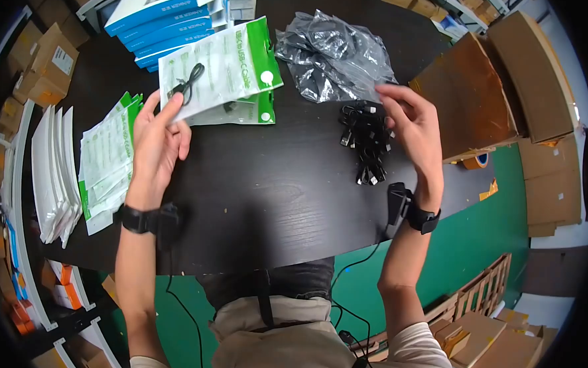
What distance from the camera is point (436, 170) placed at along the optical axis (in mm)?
221

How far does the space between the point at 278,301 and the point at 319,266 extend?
0.14m

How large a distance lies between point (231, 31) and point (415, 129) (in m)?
0.28

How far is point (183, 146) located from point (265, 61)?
146mm

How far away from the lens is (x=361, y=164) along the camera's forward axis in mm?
369

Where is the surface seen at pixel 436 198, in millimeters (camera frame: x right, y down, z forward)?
(199, 23, 234)

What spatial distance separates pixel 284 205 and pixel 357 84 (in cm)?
27.2

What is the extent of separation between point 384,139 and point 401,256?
0.742ft

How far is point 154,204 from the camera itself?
8.74 inches

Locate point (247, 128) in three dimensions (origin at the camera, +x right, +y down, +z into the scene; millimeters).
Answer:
(-82, -96, 343)

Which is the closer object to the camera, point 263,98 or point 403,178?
point 263,98

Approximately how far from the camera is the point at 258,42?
0.21 m

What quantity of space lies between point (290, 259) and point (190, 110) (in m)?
0.28

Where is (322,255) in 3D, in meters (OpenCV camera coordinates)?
(0.050, 0.125, 0.344)

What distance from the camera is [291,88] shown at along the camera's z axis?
368mm

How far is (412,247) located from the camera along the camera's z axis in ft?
0.93

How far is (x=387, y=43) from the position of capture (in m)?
1.99

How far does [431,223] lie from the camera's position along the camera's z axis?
0.809 feet

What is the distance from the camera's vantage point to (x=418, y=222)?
255 millimetres

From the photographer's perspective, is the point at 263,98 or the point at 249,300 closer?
the point at 263,98
